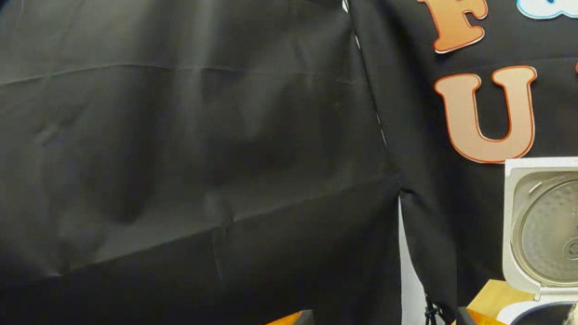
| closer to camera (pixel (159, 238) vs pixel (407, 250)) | pixel (159, 238) |
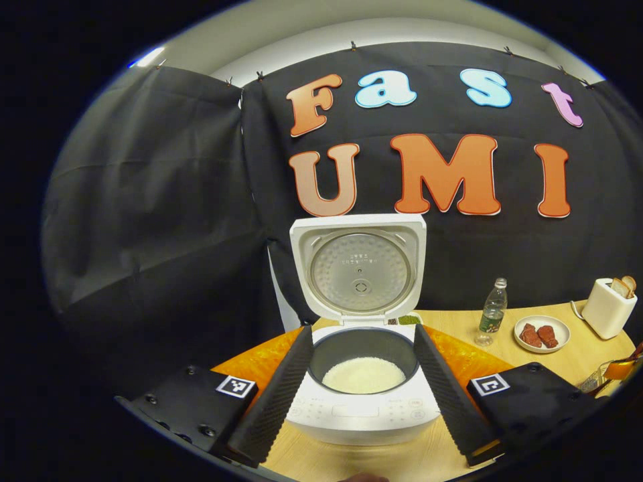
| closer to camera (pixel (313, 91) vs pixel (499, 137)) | pixel (499, 137) |
